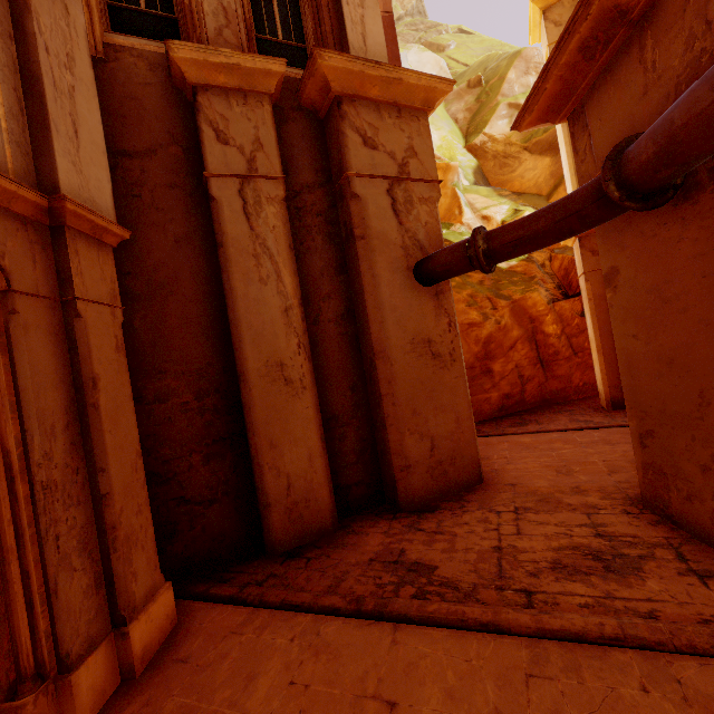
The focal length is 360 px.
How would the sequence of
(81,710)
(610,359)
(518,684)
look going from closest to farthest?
(518,684)
(81,710)
(610,359)

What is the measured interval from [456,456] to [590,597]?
10.1 ft

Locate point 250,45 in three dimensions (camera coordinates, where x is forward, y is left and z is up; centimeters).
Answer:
(608, 182, 531)

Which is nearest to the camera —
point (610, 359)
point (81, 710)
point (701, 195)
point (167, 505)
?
point (81, 710)

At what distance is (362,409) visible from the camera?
6.46m

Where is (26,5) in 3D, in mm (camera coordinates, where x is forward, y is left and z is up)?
(3445, 3192, 3397)

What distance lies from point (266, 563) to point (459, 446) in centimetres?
372

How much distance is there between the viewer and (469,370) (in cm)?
1180

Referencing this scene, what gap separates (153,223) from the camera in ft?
17.4

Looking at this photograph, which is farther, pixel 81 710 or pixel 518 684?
pixel 81 710

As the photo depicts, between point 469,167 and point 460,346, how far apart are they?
47.3ft

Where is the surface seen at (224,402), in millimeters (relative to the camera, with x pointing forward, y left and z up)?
(5527, 2047, -700)

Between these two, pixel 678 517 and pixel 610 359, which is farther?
pixel 610 359

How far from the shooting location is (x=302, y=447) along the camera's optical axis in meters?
5.59

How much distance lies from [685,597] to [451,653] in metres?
2.25

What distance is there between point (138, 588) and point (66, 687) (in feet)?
2.76

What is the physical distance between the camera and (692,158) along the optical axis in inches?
111

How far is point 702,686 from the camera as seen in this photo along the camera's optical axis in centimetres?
251

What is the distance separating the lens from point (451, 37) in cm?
3038

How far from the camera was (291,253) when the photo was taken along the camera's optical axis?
5781mm

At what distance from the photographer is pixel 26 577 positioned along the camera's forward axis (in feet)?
9.46

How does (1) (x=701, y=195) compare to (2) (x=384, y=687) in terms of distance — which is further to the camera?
(1) (x=701, y=195)

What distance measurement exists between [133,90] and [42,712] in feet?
23.9
